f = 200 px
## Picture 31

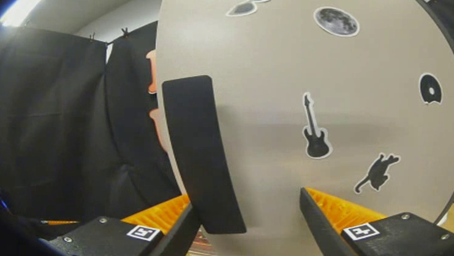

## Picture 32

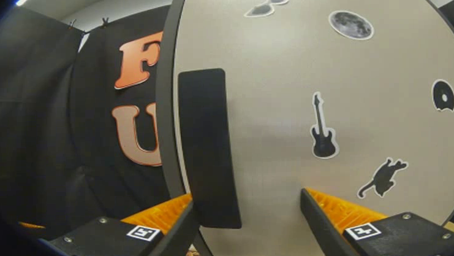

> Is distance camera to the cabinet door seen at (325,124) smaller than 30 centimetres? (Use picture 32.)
Yes.
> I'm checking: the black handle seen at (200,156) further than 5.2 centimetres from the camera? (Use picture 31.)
Yes.
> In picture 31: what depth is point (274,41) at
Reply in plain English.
Point (274,41) lies at roughly 14.3 centimetres from the camera.
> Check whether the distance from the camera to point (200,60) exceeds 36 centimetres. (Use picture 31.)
No.
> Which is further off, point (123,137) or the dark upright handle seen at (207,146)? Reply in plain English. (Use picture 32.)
Looking at point (123,137) and the dark upright handle seen at (207,146), the one further back is point (123,137).
